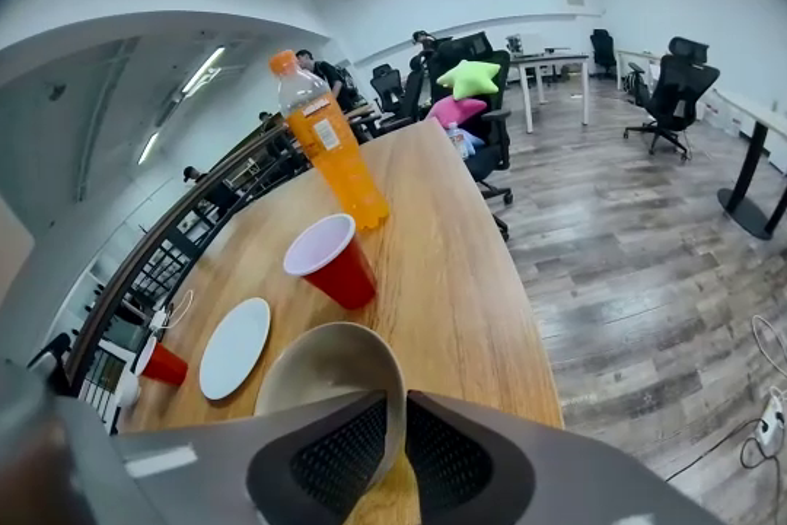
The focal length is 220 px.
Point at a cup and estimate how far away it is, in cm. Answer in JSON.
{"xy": [335, 269], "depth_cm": 17.7}
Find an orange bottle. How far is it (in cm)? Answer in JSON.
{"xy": [314, 115], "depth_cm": 19.3}
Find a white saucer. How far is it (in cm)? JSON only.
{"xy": [239, 339], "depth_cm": 27.6}
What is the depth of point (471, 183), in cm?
29.6
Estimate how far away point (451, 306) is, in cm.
18.9
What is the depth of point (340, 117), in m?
0.21
